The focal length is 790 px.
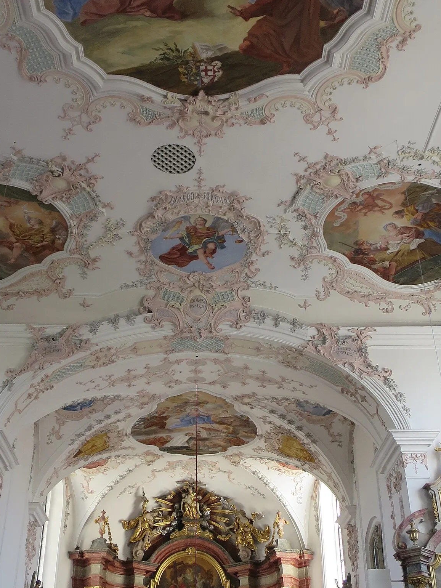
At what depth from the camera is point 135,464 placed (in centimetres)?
2400

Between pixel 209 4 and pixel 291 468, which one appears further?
pixel 291 468

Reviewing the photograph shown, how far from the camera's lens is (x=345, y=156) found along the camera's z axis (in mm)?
11416

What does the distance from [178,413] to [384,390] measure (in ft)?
20.6

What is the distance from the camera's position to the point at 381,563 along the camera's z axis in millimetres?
15400

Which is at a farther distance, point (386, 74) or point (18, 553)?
point (18, 553)

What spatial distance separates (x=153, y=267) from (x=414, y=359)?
197 inches

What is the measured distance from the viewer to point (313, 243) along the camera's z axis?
12933 millimetres

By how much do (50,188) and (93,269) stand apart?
2118 mm

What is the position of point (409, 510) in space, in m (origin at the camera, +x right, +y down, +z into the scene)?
(3.10, 3.57, 13.18)

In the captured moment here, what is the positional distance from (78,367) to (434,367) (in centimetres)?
653

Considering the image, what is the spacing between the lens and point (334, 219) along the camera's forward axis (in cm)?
1249

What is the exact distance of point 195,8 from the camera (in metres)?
9.41

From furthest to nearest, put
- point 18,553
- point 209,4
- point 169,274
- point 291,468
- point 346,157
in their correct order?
1. point 291,468
2. point 18,553
3. point 169,274
4. point 346,157
5. point 209,4

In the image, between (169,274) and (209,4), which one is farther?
(169,274)

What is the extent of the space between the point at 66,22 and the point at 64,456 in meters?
11.1

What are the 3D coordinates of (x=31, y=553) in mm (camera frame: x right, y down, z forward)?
(-4289, 5899, 17866)

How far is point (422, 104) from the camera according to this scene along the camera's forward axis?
10.6 metres

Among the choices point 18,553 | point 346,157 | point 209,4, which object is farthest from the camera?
point 18,553

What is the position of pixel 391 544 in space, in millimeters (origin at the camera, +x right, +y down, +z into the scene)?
(3064, 4510, 14388)

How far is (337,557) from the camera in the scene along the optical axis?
21444 millimetres

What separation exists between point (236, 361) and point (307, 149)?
566cm

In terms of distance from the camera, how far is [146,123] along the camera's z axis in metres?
10.8
